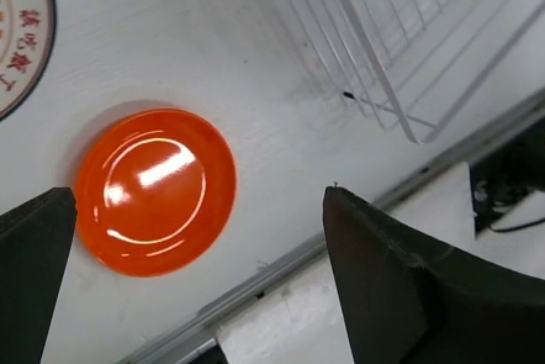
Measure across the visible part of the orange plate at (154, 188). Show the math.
True span ~ 14.8 cm
Edge pixels: (154, 110), (154, 275)
Apparent span = 275 - 110 = 165 px
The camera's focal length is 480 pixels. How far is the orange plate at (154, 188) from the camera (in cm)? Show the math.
Distance from the camera = focal length * true span / apparent span = 480 * 14.8 / 165 = 43.1 cm
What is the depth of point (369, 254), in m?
0.105
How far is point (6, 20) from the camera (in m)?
0.339
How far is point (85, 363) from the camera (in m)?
0.434
